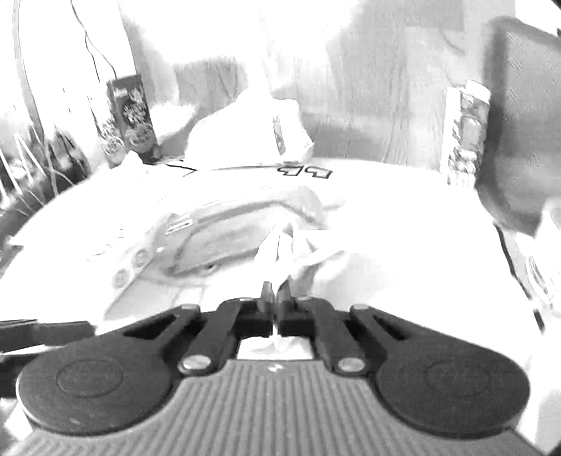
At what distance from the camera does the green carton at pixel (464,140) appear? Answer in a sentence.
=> The green carton at pixel (464,140) lies at roughly 9.1 inches from the camera.
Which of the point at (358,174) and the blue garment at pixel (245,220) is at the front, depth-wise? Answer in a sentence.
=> The nearer to the camera, of the point at (358,174) and the blue garment at pixel (245,220), is the blue garment at pixel (245,220).
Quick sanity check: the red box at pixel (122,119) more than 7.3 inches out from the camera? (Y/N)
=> Y.
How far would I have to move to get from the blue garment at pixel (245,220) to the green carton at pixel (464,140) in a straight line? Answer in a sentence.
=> Measured in 3D, the distance from the blue garment at pixel (245,220) to the green carton at pixel (464,140) is 10.3 inches.
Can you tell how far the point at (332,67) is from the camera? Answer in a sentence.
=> In this image, the depth of the point at (332,67) is roughly 12.8 inches.
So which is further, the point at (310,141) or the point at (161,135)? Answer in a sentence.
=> Between the point at (310,141) and the point at (161,135), the more distant from the lens is the point at (161,135).
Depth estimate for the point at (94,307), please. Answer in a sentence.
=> Measured from the camera, the point at (94,307) is 5.9 inches away.
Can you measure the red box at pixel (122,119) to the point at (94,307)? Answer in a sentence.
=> Taking depth into account, the red box at pixel (122,119) and the point at (94,307) are 15.0 inches apart.
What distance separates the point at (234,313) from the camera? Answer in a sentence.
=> From where the picture was taken, the point at (234,313) is about 3.2 inches away.
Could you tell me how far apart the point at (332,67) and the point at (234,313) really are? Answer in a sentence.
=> The distance of the point at (332,67) from the point at (234,313) is about 14.5 inches.
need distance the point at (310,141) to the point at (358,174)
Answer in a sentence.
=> Between the point at (310,141) and the point at (358,174), the distance is 2.9 inches.
